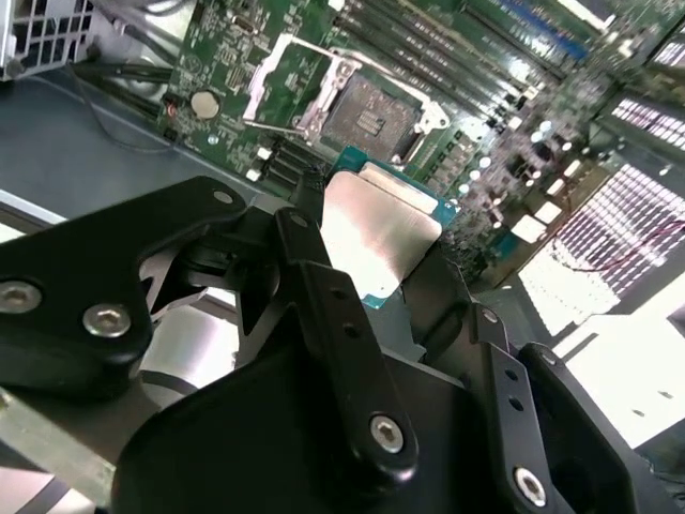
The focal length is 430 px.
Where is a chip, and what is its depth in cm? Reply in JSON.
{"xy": [371, 120], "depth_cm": 32.0}
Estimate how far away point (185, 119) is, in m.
0.324
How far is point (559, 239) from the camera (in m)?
0.322
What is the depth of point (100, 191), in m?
0.259
